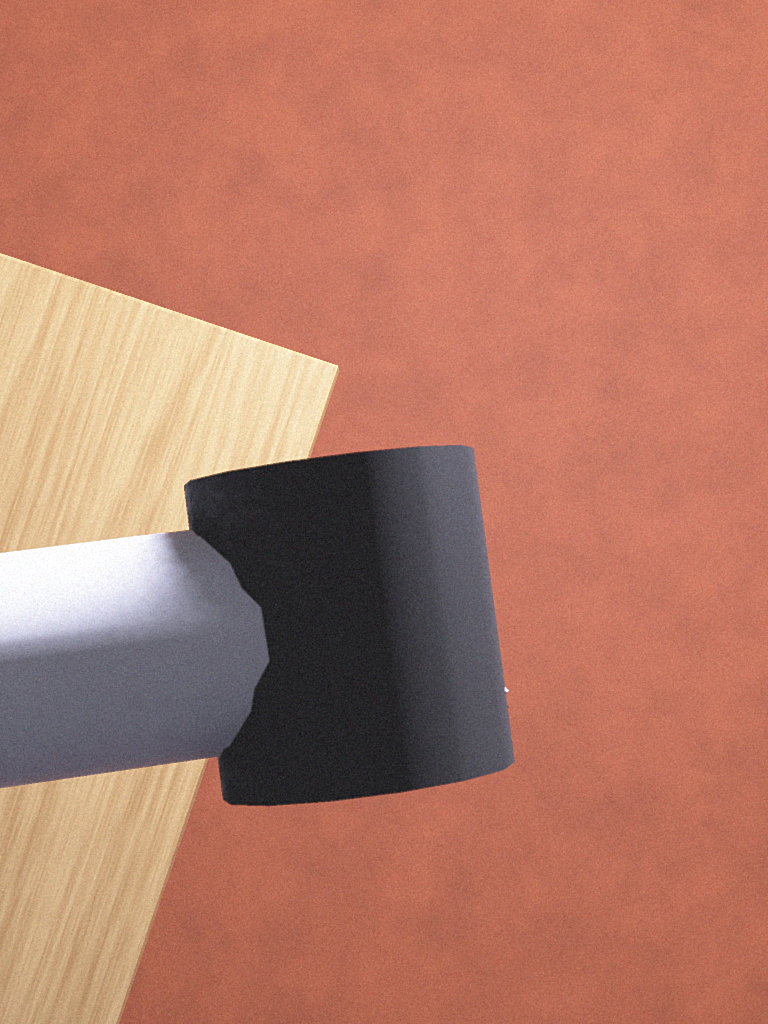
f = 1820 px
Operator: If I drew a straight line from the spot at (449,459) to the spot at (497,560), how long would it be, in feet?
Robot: 5.0
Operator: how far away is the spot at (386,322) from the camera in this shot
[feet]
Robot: 6.4
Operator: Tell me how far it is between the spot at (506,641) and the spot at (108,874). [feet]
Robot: 3.2
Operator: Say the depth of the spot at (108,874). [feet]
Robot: 3.3
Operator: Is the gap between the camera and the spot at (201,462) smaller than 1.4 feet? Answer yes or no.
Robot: no
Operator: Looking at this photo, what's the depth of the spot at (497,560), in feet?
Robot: 6.4
